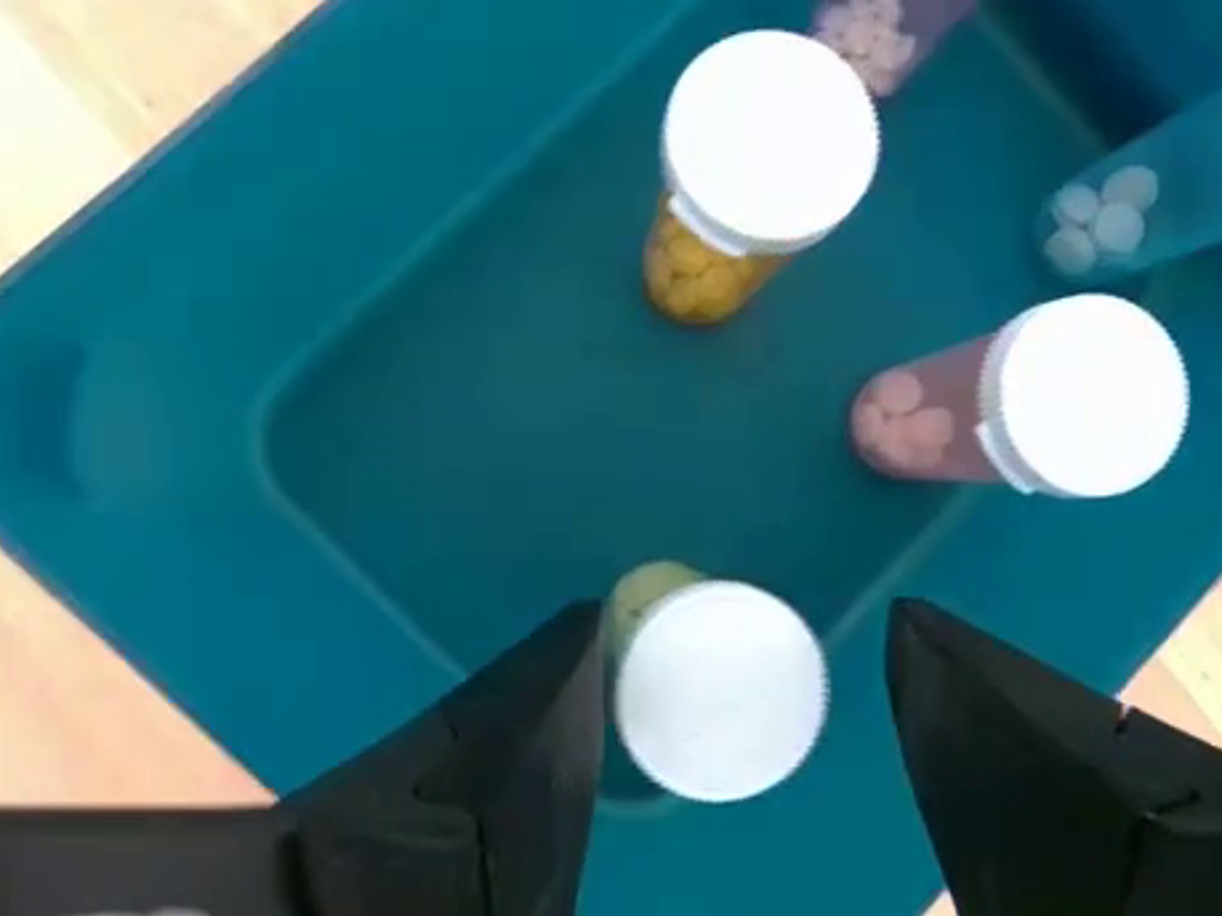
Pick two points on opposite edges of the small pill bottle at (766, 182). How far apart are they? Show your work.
Real size ≈ 2.4 cm
Edge pixels: (665, 167), (860, 196)
Apparent size = sqrt((860 - 665)^2 + (196 - 167)^2) = 197 px
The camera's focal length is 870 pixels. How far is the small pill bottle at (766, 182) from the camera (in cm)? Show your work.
Distance = focal length * real size / apparent size = 870 * 2.4 / 197 = 10.6 cm
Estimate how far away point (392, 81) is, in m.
0.114
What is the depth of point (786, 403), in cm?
17.0
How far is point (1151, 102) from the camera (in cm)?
16.4
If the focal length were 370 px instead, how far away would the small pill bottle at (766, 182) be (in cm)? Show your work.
Distance = focal length * real size / apparent size = 370 * 2.4 / 197 = 4.5 cm
